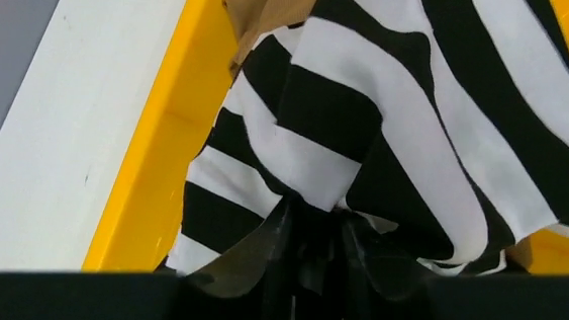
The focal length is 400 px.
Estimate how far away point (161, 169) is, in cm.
22.1
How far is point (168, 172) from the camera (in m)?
0.229
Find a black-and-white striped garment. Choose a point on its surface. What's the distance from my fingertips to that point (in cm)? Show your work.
Where the fingertips would meet: pixel (319, 207), depth ~ 14.9 cm
Black-and-white striped garment: pixel (425, 106), depth ~ 11.4 cm
Ahead = object depth - fingertip depth = 11.4 - 14.9 = -3.5 cm
Right of the fingertips ~ 3.1 cm
Down from the fingertips ~ -3.3 cm
Total distance = sqrt(ahead**2 + right**2 + down**2) = sqrt((-3.5)**2 + 3.1**2 + (-3.3)**2) = 5.7 cm
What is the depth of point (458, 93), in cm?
11.8
